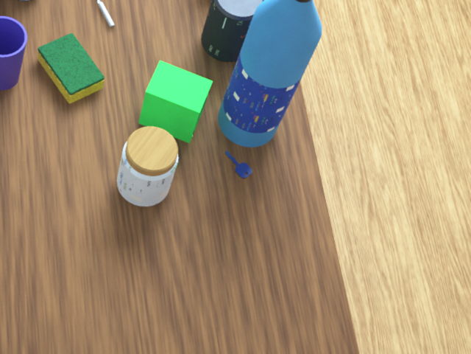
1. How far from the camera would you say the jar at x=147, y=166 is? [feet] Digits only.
3.9
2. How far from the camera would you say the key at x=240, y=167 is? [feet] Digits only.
4.4
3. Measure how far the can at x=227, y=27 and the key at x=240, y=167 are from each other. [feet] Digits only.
0.7
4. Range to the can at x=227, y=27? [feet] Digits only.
4.4
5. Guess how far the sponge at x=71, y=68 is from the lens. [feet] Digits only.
4.3
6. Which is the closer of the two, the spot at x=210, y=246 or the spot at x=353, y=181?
spot at x=210, y=246
